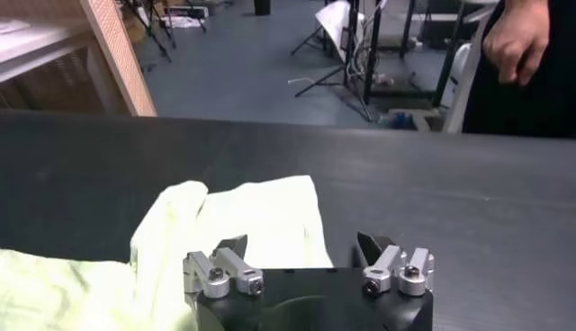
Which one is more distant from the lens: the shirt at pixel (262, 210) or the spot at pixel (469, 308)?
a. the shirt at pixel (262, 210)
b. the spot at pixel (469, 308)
a. the shirt at pixel (262, 210)
